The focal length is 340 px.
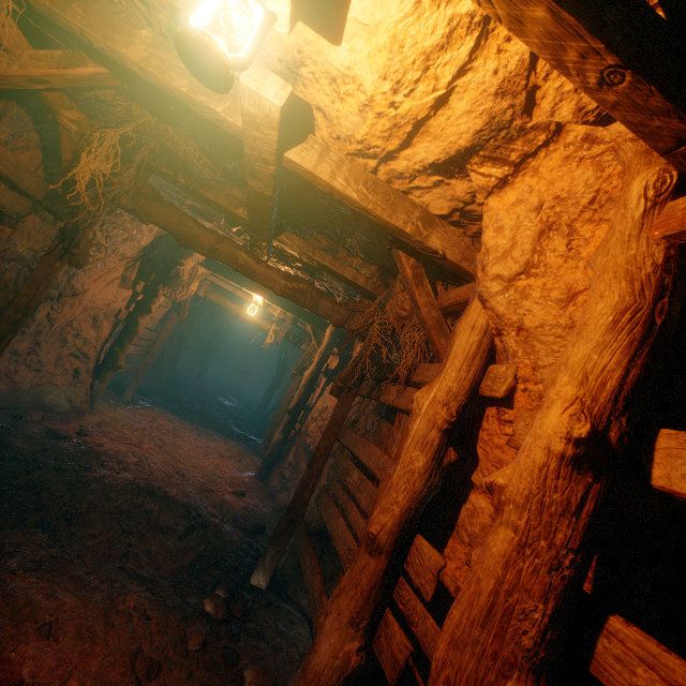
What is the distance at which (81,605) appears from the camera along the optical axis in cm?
296

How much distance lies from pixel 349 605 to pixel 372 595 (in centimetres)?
16

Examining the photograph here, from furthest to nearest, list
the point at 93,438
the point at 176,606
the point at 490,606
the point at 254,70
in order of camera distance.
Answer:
the point at 93,438
the point at 176,606
the point at 254,70
the point at 490,606

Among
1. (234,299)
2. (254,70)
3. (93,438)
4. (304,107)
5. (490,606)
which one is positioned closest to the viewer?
(490,606)

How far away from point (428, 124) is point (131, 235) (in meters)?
6.46

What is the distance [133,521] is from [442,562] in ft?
13.7

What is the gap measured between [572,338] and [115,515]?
5.31 metres

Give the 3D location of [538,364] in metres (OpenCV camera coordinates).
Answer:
(1.21, 0.14, 2.13)

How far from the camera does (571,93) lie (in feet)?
5.90

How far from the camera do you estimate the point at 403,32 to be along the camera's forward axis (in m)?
1.78

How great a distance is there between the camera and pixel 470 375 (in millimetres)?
2432

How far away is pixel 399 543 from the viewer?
7.42 feet

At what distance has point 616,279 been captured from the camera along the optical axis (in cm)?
152

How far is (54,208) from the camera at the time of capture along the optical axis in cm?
413

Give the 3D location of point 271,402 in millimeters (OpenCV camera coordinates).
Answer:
(-5147, 4295, 24766)

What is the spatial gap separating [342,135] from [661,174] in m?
1.93

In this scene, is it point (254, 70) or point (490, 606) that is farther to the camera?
point (254, 70)

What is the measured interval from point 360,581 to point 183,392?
14.6 metres

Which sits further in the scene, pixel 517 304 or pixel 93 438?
pixel 93 438

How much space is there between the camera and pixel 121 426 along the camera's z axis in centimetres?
761

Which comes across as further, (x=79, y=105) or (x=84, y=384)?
(x=84, y=384)

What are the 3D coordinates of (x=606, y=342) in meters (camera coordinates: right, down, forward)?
(1.12, 0.00, 1.46)

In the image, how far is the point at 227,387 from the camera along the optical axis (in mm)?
23516
